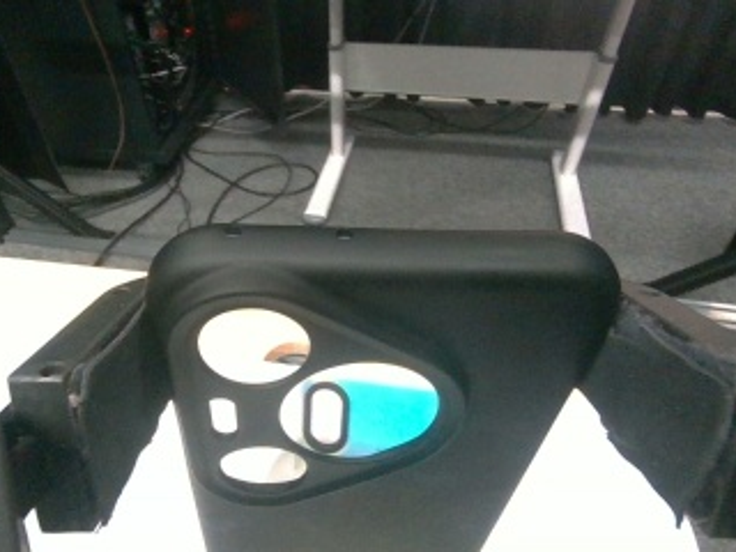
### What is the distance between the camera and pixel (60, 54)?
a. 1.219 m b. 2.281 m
a

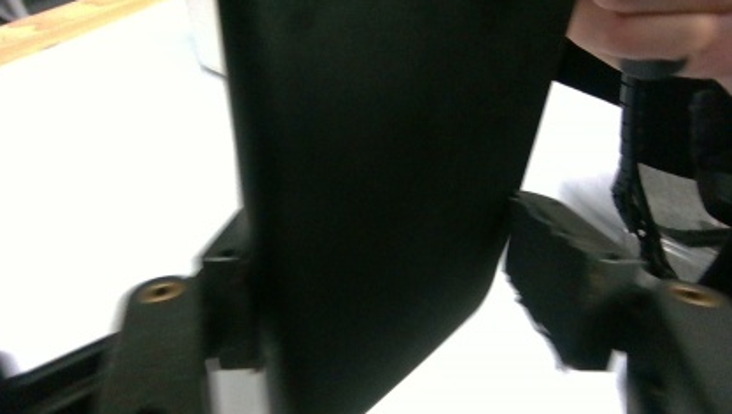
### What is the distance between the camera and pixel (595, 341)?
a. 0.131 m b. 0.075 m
b

